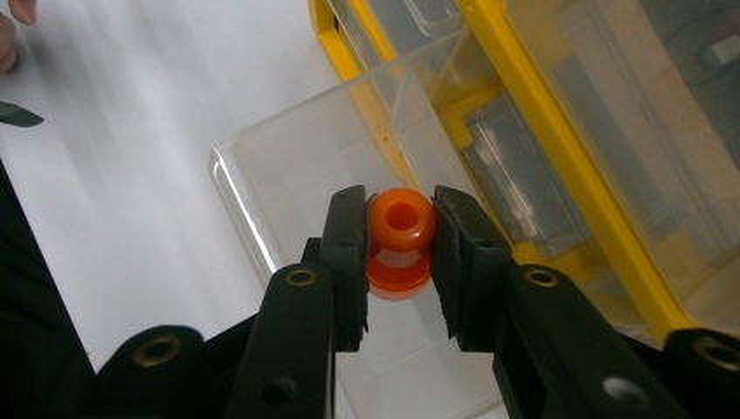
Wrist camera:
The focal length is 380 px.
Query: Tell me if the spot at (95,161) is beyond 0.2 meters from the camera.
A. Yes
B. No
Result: A.
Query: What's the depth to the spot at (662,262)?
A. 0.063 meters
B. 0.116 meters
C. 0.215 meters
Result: B.
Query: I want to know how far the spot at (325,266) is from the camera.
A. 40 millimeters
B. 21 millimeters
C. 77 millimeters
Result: C.
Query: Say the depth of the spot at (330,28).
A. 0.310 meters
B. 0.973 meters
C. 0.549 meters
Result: A.
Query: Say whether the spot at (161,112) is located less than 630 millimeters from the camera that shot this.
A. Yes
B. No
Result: A.
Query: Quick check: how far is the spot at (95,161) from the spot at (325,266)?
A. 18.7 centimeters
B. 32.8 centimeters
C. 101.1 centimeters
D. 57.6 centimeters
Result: B.
